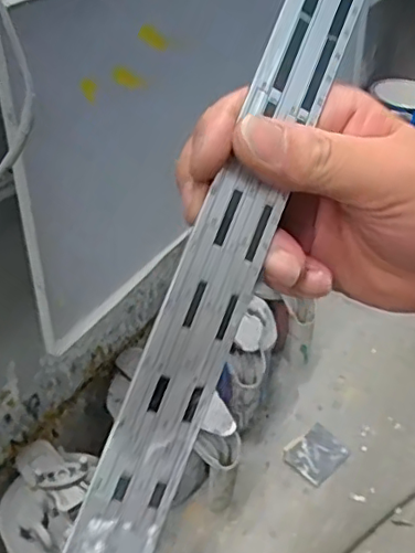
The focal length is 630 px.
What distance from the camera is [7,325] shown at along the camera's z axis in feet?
1.73

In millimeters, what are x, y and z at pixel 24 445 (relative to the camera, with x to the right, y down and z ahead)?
(-171, 157, 619)

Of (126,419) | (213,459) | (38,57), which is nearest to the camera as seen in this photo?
(126,419)

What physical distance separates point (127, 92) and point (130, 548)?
325 millimetres

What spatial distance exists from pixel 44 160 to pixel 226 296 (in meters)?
0.23

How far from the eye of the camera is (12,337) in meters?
0.54

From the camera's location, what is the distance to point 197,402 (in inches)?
9.04

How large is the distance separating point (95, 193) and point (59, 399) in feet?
0.87

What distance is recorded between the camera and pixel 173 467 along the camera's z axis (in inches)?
9.00

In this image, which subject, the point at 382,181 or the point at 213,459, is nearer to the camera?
the point at 382,181

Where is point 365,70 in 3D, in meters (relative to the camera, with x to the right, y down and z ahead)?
(0.317, -0.413, 1.224)

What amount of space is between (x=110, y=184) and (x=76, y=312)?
3.93 inches

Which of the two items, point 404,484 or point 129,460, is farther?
point 404,484

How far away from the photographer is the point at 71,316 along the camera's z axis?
0.47m

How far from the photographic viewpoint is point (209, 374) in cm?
23.0

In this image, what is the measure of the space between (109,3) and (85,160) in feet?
0.35

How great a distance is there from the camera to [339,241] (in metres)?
0.26

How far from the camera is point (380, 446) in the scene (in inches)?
32.10

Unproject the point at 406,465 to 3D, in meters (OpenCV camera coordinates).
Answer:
(0.247, 0.232, 0.795)

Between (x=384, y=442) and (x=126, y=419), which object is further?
(x=384, y=442)

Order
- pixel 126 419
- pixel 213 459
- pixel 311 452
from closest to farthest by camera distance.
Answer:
pixel 126 419 < pixel 213 459 < pixel 311 452

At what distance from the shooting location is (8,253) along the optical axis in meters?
0.49

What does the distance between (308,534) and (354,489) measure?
8.2 centimetres
